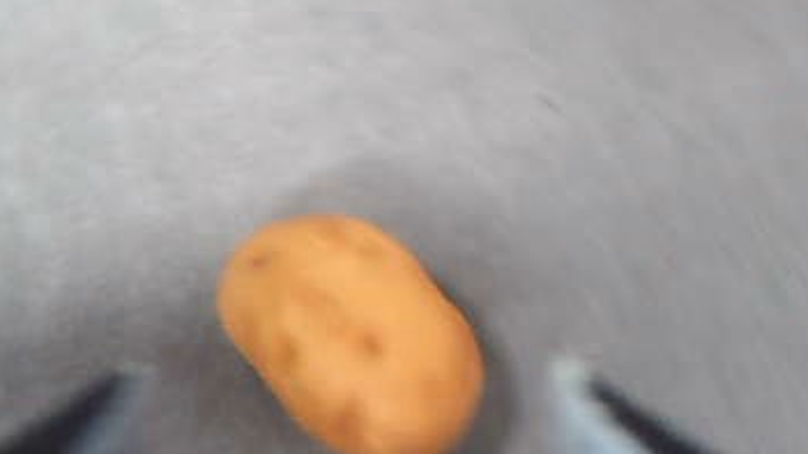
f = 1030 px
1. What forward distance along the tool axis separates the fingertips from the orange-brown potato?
5.8 in
